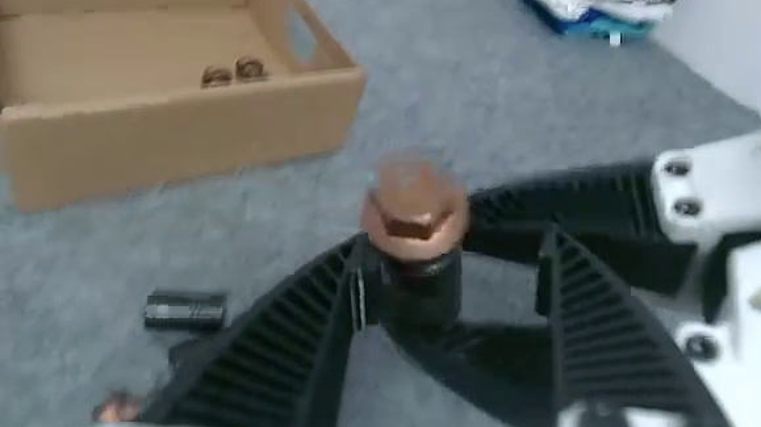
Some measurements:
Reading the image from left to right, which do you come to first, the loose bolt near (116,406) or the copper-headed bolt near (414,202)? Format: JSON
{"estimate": "the loose bolt"}
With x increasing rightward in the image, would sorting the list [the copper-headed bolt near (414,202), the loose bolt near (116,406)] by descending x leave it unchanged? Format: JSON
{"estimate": "yes"}
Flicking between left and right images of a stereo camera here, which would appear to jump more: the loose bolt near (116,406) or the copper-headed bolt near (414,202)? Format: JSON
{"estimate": "the copper-headed bolt"}
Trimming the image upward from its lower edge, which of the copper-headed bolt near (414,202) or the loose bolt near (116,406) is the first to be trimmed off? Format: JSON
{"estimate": "the loose bolt"}
